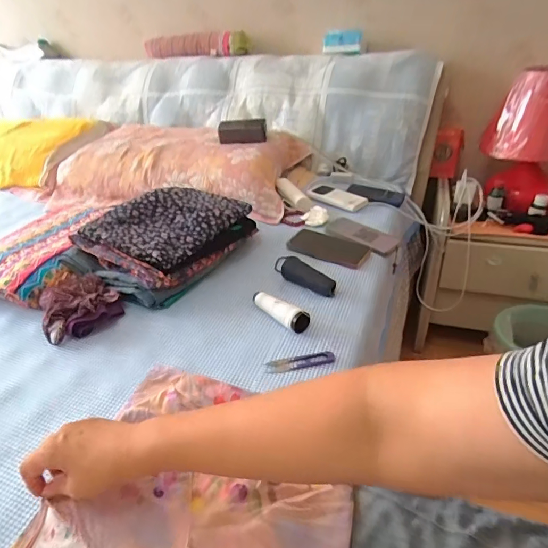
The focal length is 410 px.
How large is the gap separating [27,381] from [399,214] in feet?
2.869

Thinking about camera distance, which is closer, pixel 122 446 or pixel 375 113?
pixel 122 446

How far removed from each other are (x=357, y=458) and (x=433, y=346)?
106.7 centimetres

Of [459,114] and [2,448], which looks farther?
[459,114]

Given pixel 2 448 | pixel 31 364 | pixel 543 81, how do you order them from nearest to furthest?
1. pixel 2 448
2. pixel 31 364
3. pixel 543 81

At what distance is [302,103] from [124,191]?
0.626m

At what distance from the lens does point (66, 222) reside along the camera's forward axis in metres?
0.883

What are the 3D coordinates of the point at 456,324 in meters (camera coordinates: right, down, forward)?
(0.536, 0.150, 1.258)

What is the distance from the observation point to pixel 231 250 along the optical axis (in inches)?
33.07

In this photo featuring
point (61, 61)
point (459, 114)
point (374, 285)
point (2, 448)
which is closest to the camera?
point (2, 448)

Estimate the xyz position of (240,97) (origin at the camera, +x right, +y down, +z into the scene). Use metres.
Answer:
(-0.108, -0.553, 1.304)

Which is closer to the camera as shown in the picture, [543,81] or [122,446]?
[122,446]

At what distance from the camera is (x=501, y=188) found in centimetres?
118.4

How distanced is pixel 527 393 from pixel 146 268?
583 millimetres

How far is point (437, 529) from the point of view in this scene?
0.397m

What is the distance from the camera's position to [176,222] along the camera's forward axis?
2.603 ft

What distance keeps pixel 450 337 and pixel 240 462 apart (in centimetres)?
109.2

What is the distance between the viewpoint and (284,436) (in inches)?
12.99

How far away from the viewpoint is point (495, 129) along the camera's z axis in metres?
1.165

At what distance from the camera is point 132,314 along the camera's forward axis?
684 millimetres

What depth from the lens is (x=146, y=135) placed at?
1.186 metres

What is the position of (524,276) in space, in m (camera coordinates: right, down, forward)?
(0.653, 0.009, 1.128)

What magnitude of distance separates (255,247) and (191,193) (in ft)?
0.591
